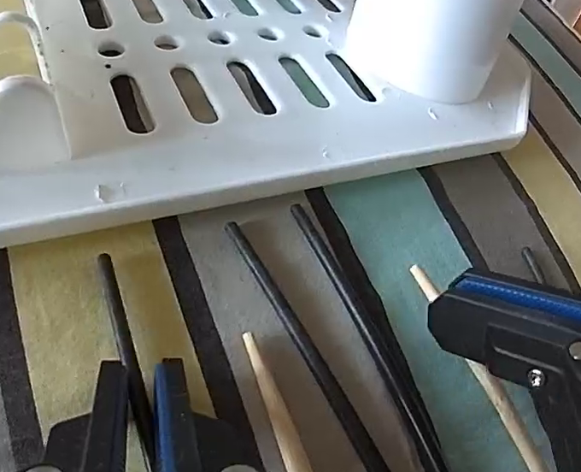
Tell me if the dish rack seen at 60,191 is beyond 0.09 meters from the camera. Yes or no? yes
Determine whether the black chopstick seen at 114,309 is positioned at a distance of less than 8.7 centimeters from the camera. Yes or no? no
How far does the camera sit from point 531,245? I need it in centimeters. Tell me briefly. Point 531,245 is at a depth of 20.0 centimeters.
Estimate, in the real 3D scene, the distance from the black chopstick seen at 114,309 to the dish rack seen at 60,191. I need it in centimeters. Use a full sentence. In the real scene, the black chopstick seen at 114,309 and the dish rack seen at 60,191 are separated by 3.6 centimeters, point to point.
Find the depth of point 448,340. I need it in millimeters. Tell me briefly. From the lens, point 448,340 is about 143 millimeters away.
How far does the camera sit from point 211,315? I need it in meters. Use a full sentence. From where the picture was taken, point 211,315 is about 0.143 meters away.
